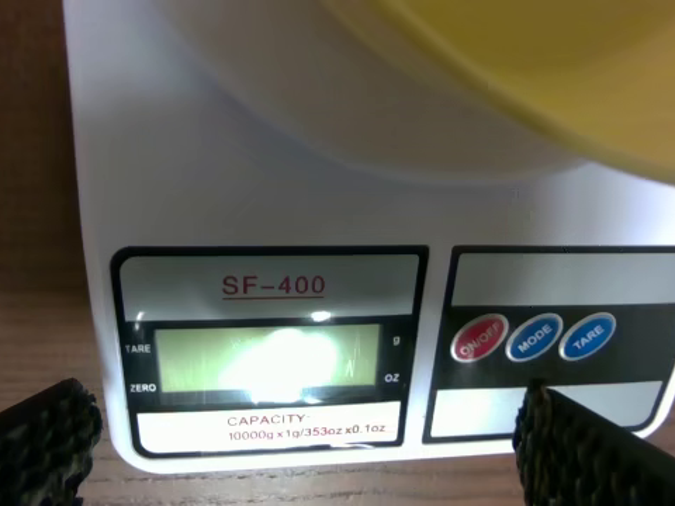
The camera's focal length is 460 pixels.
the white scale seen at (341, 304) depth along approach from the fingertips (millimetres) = 18
